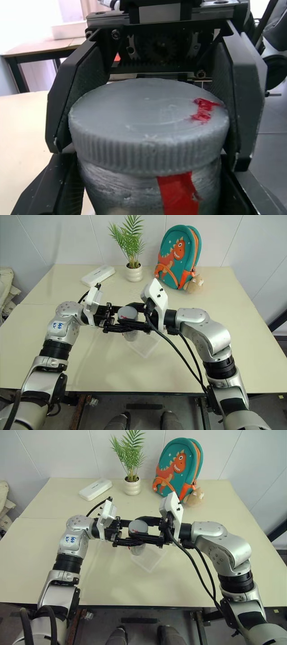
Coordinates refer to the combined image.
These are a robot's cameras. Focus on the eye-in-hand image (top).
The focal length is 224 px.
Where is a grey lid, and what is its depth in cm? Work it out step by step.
Pixel: (147, 124)
Edge pixels: (69, 127), (228, 127)
Apparent size = 228 - 69 = 159 px
True size ≈ 4.4 cm
Distance = focal length × true size / apparent size = 224 × 4.4 / 159 = 6.2 cm
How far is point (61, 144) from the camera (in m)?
0.073
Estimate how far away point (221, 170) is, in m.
0.071
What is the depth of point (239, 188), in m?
0.063
